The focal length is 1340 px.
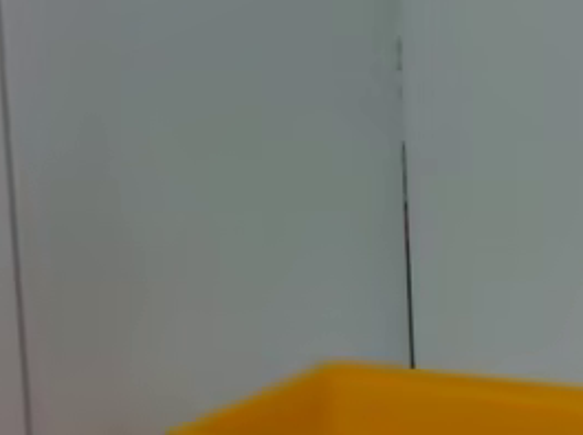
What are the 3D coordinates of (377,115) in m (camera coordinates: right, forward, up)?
(0.060, 0.931, 0.071)

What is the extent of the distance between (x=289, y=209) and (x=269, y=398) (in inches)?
8.91

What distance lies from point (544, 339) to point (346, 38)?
25.3 centimetres

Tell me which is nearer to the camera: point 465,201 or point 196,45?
point 196,45

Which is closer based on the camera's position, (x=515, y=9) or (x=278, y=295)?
(x=278, y=295)

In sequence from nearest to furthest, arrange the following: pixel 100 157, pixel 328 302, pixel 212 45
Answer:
1. pixel 100 157
2. pixel 212 45
3. pixel 328 302

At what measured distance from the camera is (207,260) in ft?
2.477

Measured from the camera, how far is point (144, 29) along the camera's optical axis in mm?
697

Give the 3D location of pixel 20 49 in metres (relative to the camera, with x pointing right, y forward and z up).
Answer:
(-0.125, 0.616, 0.078)

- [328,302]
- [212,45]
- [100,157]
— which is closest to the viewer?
[100,157]

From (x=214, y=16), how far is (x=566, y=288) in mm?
335

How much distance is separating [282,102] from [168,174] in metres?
0.129

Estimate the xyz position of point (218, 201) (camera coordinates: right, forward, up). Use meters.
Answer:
(-0.041, 0.762, 0.009)

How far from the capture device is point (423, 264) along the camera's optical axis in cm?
97.6

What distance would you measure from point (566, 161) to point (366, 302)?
0.166 m

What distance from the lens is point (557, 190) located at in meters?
0.923

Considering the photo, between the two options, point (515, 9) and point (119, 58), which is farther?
point (515, 9)

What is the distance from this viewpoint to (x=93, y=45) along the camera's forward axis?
2.170ft

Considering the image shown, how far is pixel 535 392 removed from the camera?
61.6 centimetres

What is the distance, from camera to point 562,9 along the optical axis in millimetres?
904

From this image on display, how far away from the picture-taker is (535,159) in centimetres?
92.7

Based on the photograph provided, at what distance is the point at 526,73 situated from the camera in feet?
3.021

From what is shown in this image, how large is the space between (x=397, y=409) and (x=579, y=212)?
1.046 feet
